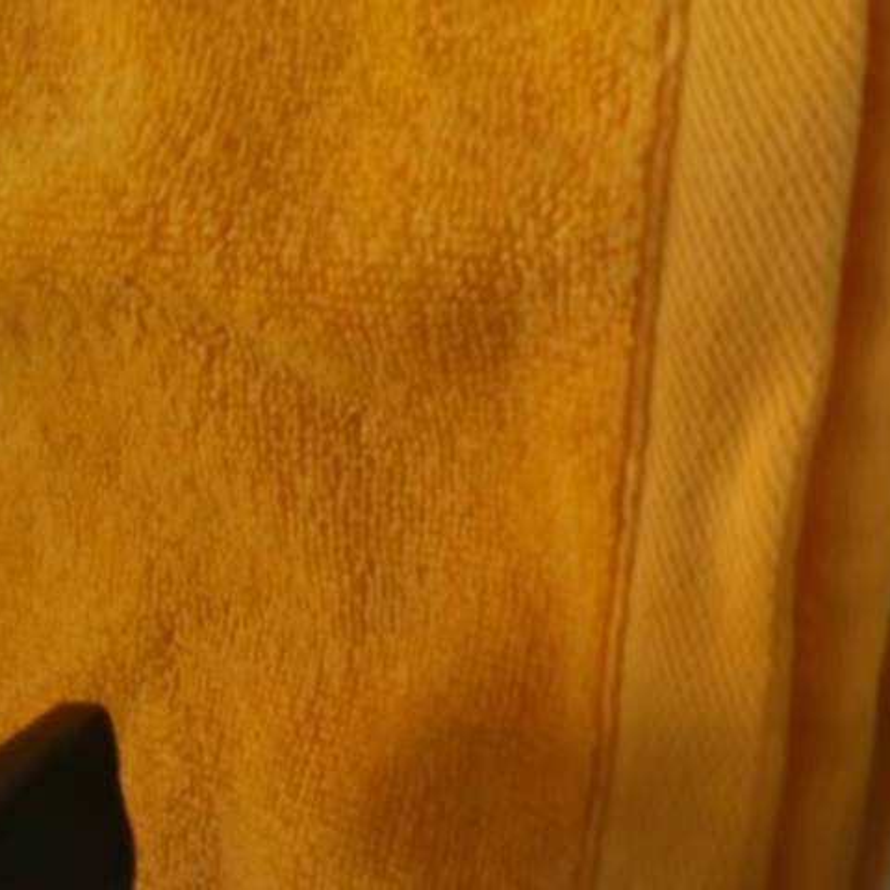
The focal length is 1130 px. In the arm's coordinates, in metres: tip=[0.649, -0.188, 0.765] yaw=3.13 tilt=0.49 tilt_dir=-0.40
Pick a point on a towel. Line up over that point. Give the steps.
Towel: at (438, 384)
Going straight down, the gripper lands at: (570, 705)
Offset right in the image ≈ -0.017 m
Offset up in the image ≈ 0.035 m
Image right, in the arm's axes = (cos(yaw), sin(yaw)) = (cos(3.13), sin(3.13)) = (-1.000, 0.012)
Image up, in the arm's axes = (-sin(yaw), cos(yaw)) = (-0.012, -1.000)
Move = offset right × image right + offset up × image up = -0.017 × (-1.000, 0.012) + 0.035 × (-0.012, -1.000) = (0.017, -0.035) m
Goal = tip + move = (0.649, -0.188) + (0.017, -0.035) = (0.666, -0.223) m
Distance to move = √(0.017² + (-0.035)²) = 0.039 m
Lined up to begin with (within 0.02 m)? 0.039 ≥ 0.02, so no
